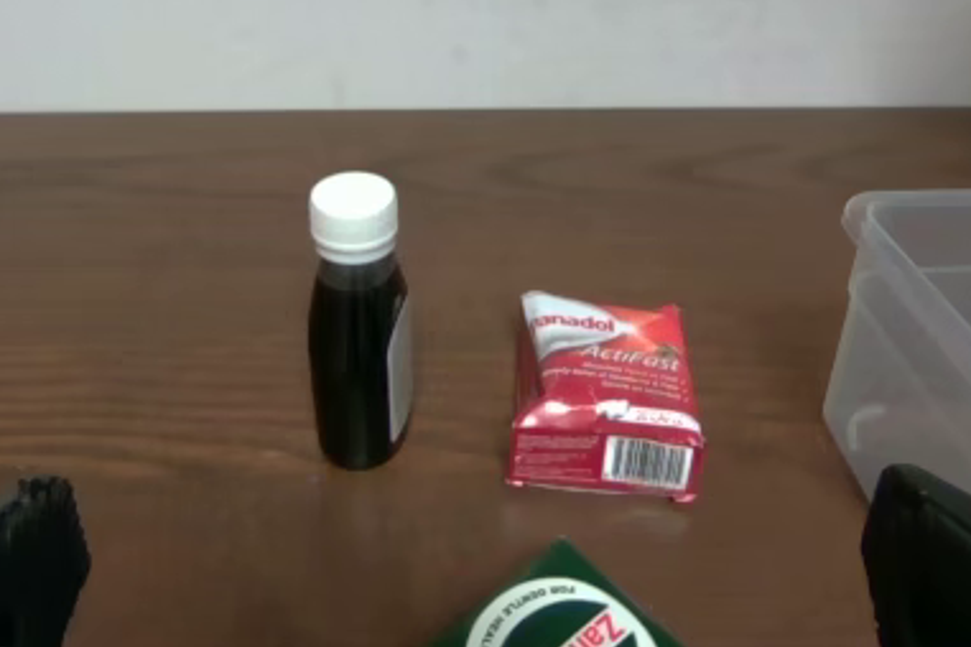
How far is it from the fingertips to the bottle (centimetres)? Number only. 20.0
